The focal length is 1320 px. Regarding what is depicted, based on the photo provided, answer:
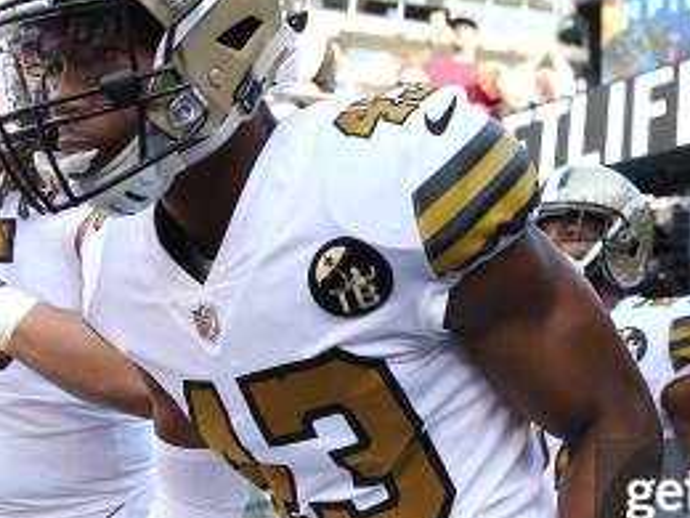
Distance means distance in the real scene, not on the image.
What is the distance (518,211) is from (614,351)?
0.23 metres

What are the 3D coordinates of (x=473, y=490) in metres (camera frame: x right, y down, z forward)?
(0.17, 0.30, 1.68)

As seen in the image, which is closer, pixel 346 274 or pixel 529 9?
pixel 346 274

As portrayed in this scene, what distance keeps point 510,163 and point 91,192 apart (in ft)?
1.73

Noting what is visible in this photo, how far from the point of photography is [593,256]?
3.41 meters

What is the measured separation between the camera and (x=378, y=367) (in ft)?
5.37

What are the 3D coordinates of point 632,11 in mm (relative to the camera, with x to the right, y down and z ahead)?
(2867, -2454, 13085)

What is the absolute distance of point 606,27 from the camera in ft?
42.6

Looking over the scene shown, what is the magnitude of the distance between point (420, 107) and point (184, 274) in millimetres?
380

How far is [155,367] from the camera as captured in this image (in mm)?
1841

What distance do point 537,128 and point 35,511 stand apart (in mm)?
3793

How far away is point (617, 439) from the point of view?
1598 mm

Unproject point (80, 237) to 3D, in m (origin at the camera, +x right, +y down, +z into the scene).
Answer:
(-0.43, -0.03, 2.23)

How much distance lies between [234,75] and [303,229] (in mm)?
256

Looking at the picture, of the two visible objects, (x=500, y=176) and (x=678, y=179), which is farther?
(x=678, y=179)

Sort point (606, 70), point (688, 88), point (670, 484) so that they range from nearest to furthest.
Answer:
point (670, 484) → point (688, 88) → point (606, 70)

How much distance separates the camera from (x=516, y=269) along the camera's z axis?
1.60m

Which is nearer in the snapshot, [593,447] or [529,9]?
[593,447]

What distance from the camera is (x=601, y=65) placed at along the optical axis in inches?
485

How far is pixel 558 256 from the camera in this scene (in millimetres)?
1670

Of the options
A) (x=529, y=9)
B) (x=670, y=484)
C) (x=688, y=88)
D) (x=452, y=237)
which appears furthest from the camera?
(x=529, y=9)

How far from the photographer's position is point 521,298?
5.29ft

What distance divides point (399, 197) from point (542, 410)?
326 mm
